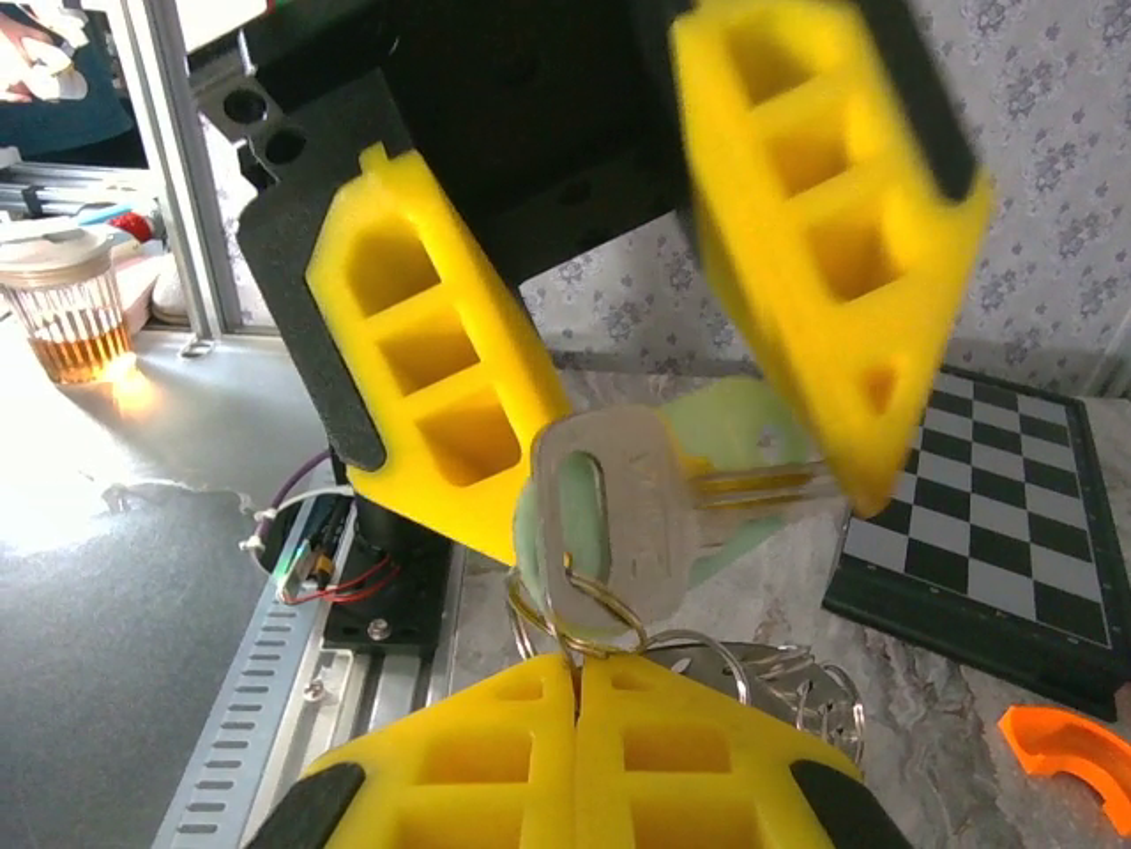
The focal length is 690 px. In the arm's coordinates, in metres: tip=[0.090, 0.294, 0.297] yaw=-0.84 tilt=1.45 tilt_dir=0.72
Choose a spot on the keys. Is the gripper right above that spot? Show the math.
Keys: at (603, 504)
Where the gripper would land: (575, 686)
Gap right in the picture ~ 0.001 m
Gap up in the picture ~ 0.001 m
Picture right, in the arm's axes = (cos(yaw), sin(yaw)) = (cos(-0.84), sin(-0.84)) = (0.667, -0.745)
Picture up, in the arm's axes = (-sin(yaw), cos(yaw)) = (0.745, 0.667)
Move = gap right * picture right + gap up * picture up = 0.001 * (0.667, -0.745) + 0.001 * (0.745, 0.667) = (0.001, 0.000) m
Goal = tip + move = (0.090, 0.294) + (0.001, 0.000) = (0.091, 0.294) m
Distance to move = sqrt(0.001**2 + 0.000**2) = 0.001 m
Lined up (within 0.02 m)? 0.001 < 0.02, so yes
